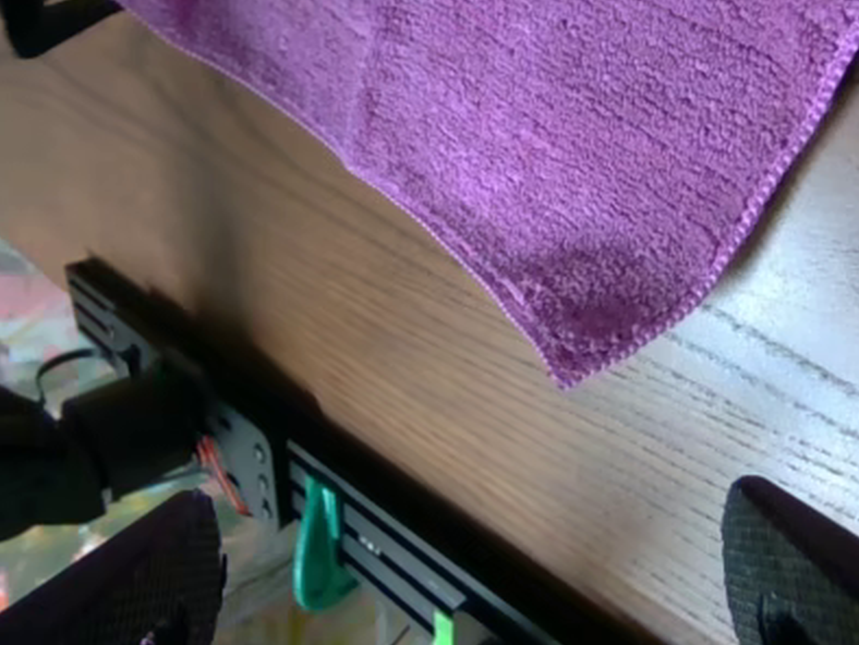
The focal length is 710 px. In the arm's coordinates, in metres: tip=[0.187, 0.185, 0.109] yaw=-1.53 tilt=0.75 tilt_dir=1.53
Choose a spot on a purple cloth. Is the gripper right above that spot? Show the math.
Purple cloth: at (557, 55)
Where the gripper would land: (791, 288)
Gap right in the image ≈ -0.076 m
Gap up in the image ≈ 0.053 m
Image right, in the arm's axes = (cos(yaw), sin(yaw)) = (cos(-1.53), sin(-1.53)) = (0.041, -0.999)
Image up, in the arm's axes = (-sin(yaw), cos(yaw)) = (0.999, 0.041)
Move = gap right * image right + gap up * image up = -0.076 * (0.041, -0.999) + 0.053 * (0.999, 0.041) = (0.050, 0.078) m
Goal = tip + move = (0.187, 0.185) + (0.050, 0.078) = (0.237, 0.263) m
Length of the move = sqrt(0.050^2 + 0.078^2) = 0.093 m
Lined up (within 0.02 m)? 0.093 >= 0.02, so no
